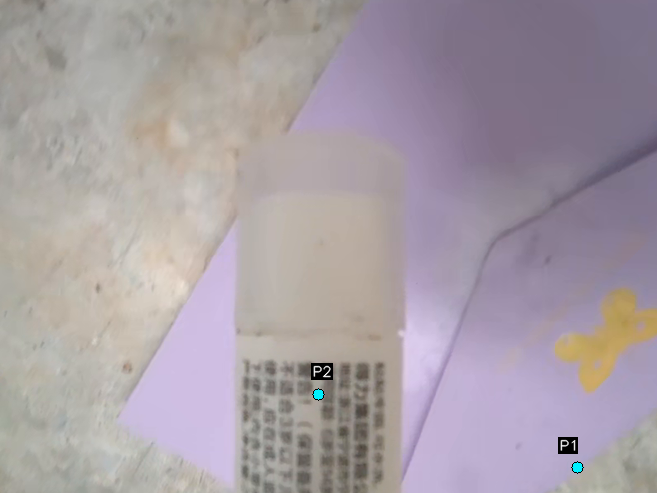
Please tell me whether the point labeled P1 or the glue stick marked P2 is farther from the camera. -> the point labeled P1
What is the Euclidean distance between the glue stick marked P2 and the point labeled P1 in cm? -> 10.8 centimetres
